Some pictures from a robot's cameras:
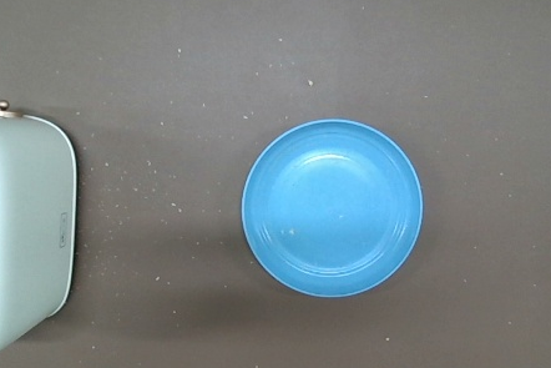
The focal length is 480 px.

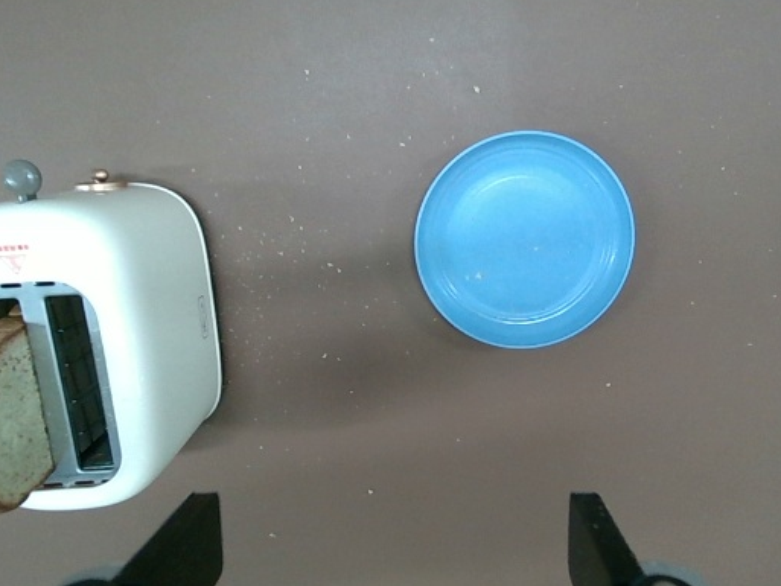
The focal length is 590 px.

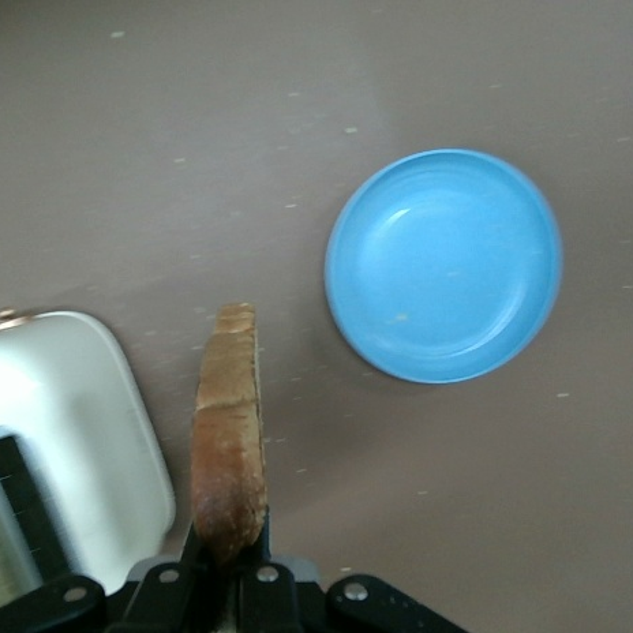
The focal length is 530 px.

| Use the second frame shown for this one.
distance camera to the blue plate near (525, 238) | 54.6 centimetres |
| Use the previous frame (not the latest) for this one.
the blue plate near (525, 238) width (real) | 20.0 centimetres |
